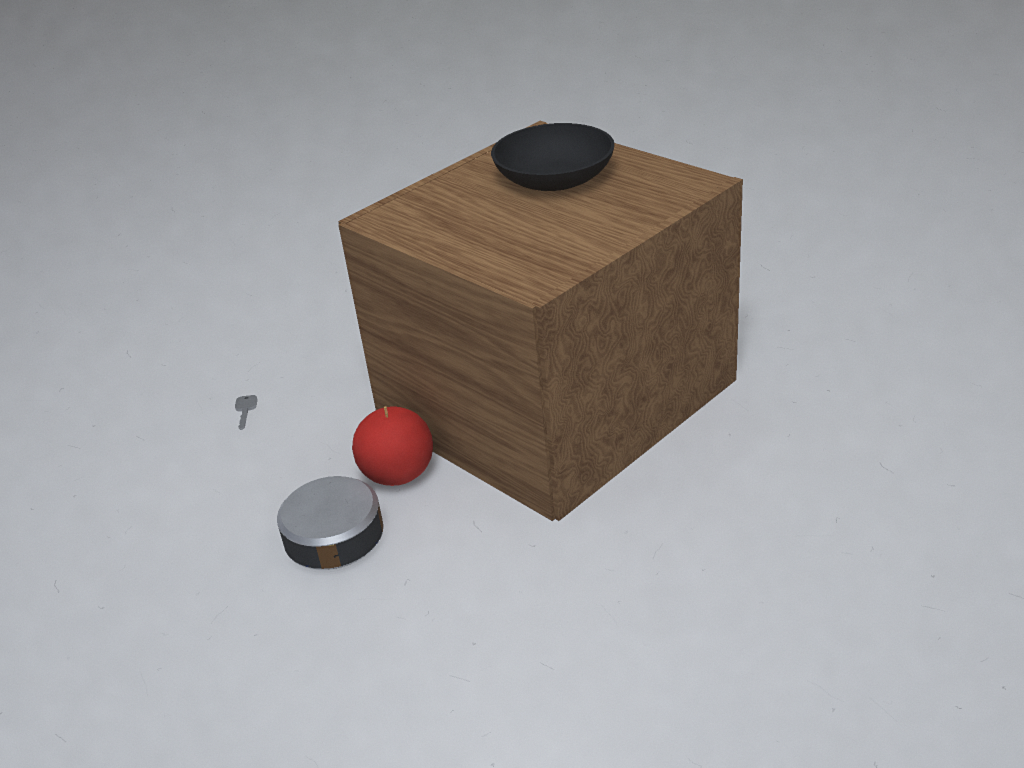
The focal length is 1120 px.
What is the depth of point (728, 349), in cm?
104.7
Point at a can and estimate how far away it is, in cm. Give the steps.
Position in the image: (330, 522)
Endpoints: (281, 535), (380, 510)
Span in pixels = sqrt((380 - 281)^2 + (535 - 510)^2) = 102 px
True span: about 8.2 cm
Distance from the camera = focal length * true span / span in pixels = 1120 * 8.2 / 102 = 90.0 cm
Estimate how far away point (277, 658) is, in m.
0.846
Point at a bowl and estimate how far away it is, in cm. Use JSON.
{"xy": [553, 155], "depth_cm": 101.7}
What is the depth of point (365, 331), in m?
1.014
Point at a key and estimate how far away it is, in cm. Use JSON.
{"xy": [244, 407], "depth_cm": 111.1}
